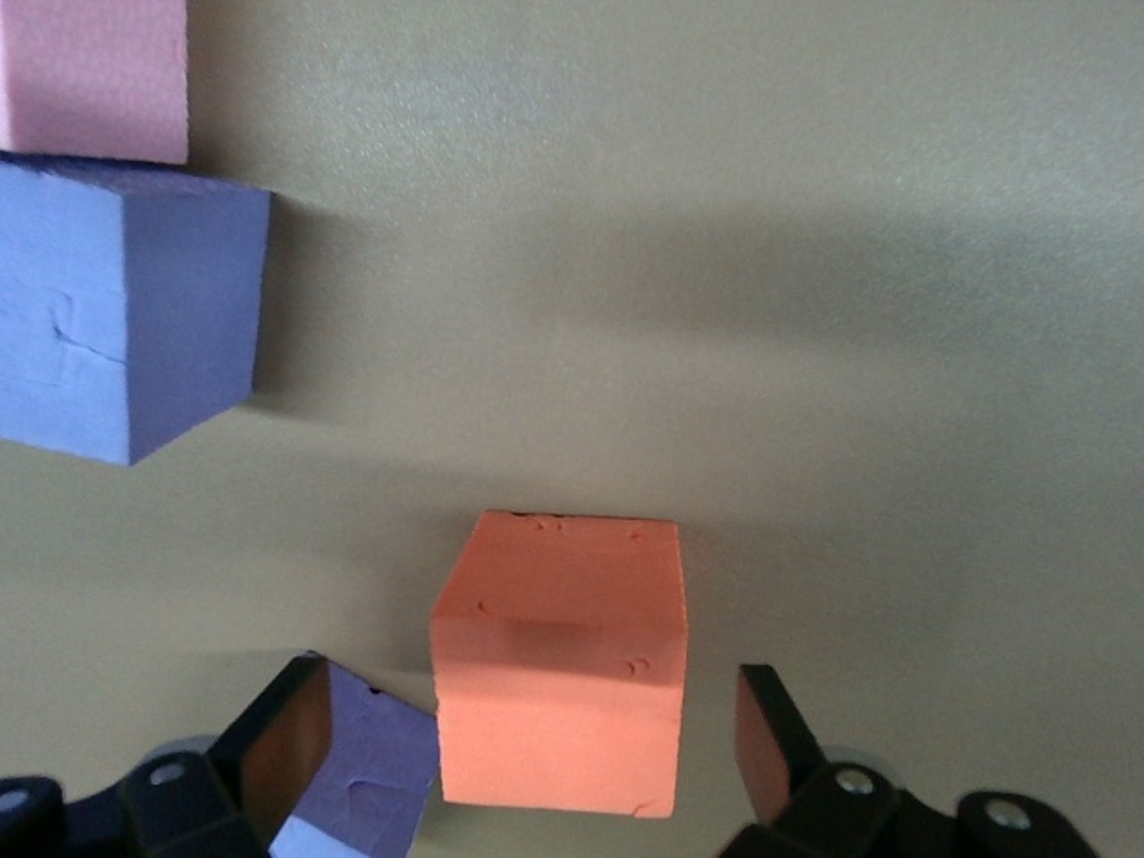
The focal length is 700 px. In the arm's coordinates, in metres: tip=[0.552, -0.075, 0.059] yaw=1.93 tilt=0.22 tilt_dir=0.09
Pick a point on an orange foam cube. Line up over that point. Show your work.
Orange foam cube: at (563, 689)
Spot straight below the gripper: (537, 681)
Gap right in the image: about 0.007 m
Gap up in the image: about -0.002 m
Image right, in the arm's axes = (cos(yaw), sin(yaw)) = (cos(1.93), sin(1.93)) = (-0.352, 0.936)
Image up, in the arm's axes = (-sin(yaw), cos(yaw)) = (-0.936, -0.352)
Move = gap right * image right + gap up * image up = 0.007 * (-0.352, 0.936) + (-0.002) * (-0.936, -0.352) = (-0.001, 0.007) m
Target = tip + move = (0.552, -0.075) + (-0.001, 0.007) = (0.551, -0.068) m
Distance to move = sqrt((-0.001)^2 + 0.007^2) = 0.007 m
Already lined up (within 0.02 m)? 0.007 < 0.02, so yes
